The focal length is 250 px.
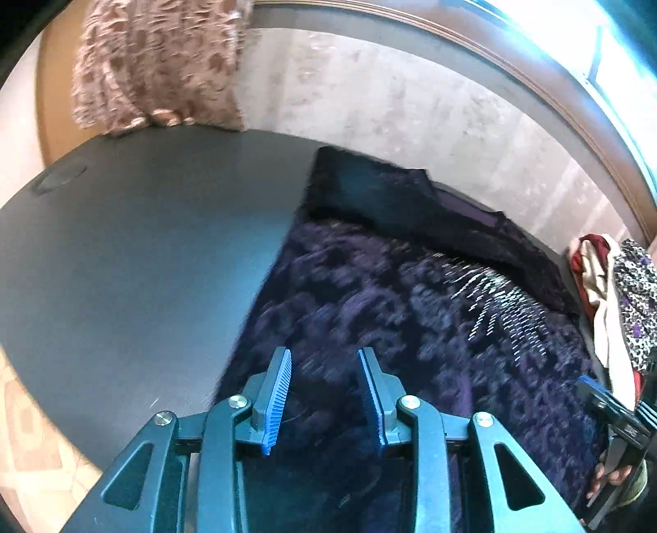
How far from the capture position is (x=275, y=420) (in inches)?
2.99

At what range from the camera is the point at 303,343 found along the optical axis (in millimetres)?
154

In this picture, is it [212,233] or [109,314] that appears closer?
[109,314]

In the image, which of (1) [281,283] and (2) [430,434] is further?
(1) [281,283]

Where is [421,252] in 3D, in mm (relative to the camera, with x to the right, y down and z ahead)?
(100, -32, 249)

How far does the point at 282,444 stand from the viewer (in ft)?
0.36

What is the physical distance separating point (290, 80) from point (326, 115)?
0.11 meters

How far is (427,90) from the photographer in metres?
0.35

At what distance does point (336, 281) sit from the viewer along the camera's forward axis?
7.66 inches

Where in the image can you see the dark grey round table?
(135, 263)

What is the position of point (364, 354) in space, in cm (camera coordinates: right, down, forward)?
(1.8, 3.2, 10.8)

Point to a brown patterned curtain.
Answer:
[156,66]

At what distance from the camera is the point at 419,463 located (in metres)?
0.05

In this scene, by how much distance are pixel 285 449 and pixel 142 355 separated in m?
0.10

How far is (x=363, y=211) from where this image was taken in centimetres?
26.4

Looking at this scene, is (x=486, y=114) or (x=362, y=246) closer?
(x=362, y=246)

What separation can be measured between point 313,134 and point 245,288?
0.45 metres

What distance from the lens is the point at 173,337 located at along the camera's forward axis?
0.14 metres

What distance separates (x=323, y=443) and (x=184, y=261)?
6.35 inches
